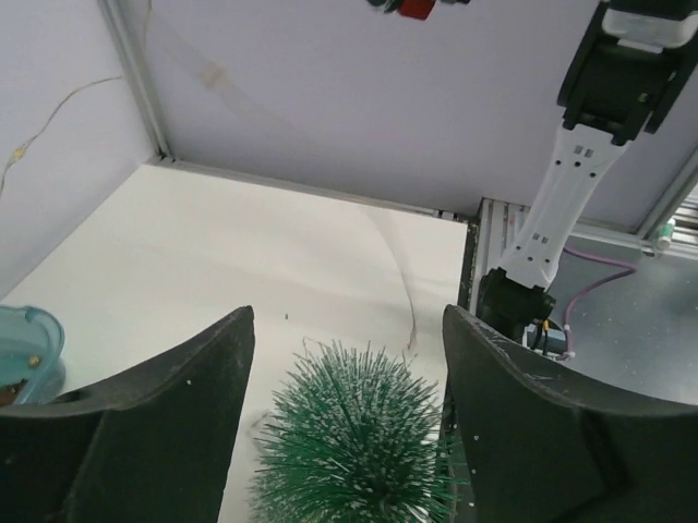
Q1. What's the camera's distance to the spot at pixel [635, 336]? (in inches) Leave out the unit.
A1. 25.3

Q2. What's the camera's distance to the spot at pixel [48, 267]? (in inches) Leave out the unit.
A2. 28.4

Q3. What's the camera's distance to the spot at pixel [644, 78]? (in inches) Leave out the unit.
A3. 13.9

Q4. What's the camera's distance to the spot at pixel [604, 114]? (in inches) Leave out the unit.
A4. 15.0

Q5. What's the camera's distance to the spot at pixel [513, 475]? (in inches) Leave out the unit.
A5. 3.3

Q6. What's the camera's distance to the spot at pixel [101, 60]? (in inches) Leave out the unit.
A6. 30.9

